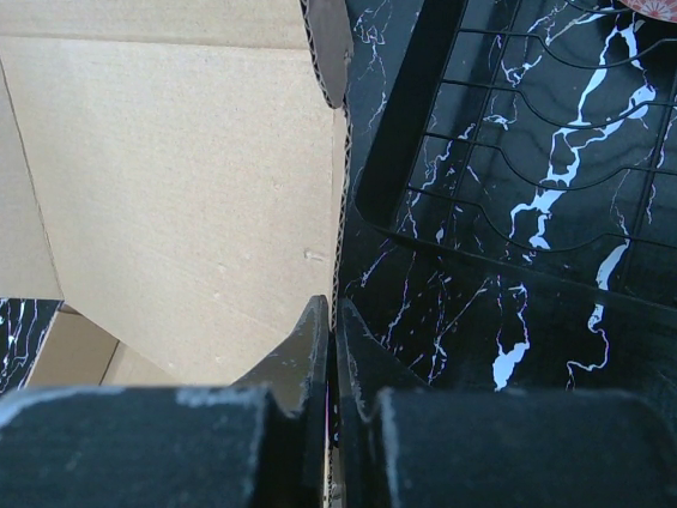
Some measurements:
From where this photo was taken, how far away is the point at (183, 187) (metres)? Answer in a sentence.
Relative to the camera, the point at (183, 187) sits at a depth of 0.207 metres.
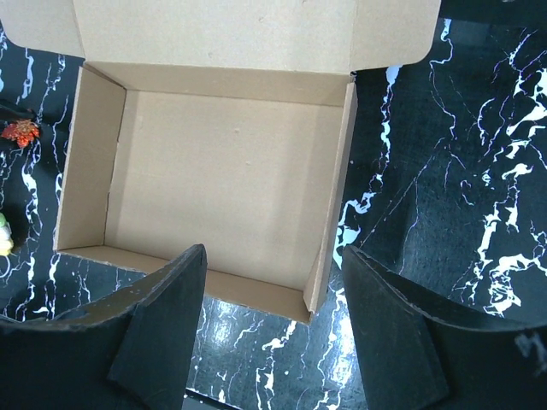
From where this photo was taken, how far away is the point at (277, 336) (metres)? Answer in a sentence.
Relative to the camera, the point at (277, 336) sits at a depth of 0.330 metres.
